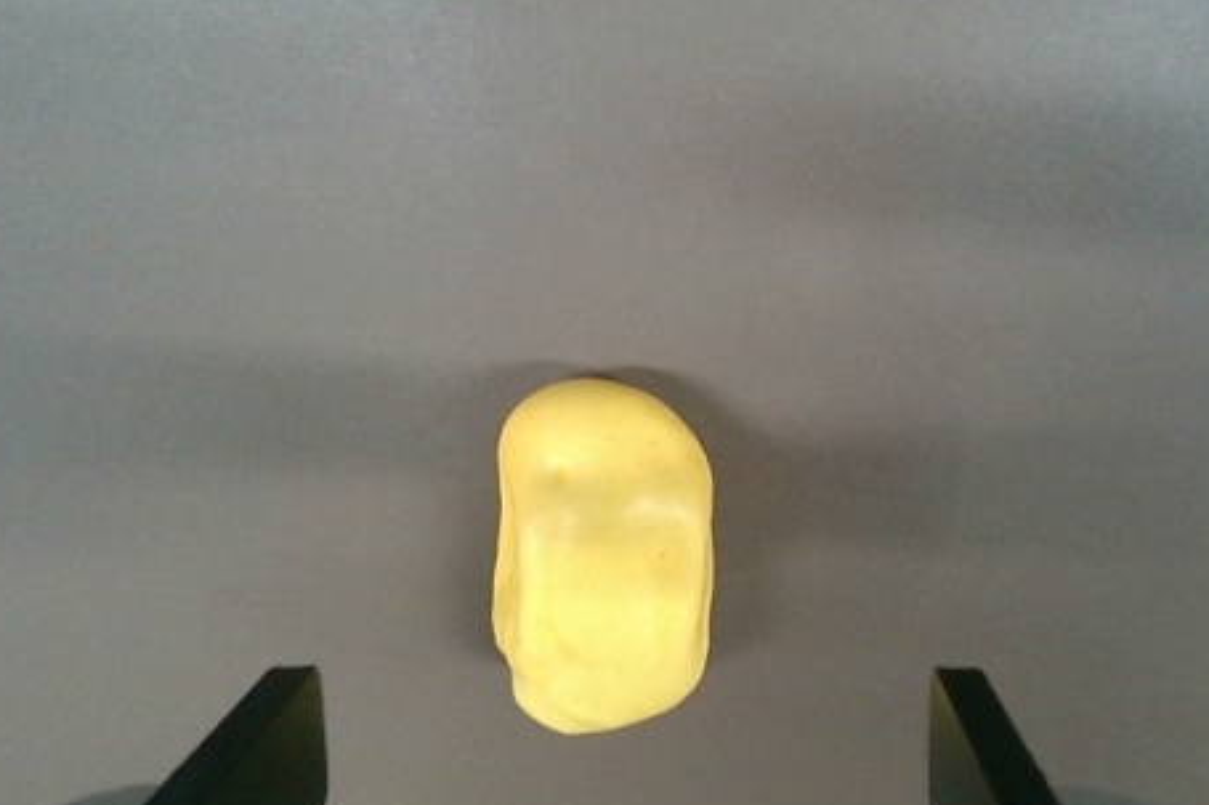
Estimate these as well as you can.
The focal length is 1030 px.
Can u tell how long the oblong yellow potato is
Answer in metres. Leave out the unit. 0.087
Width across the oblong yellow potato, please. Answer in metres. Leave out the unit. 0.052
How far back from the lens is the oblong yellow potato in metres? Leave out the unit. 0.242
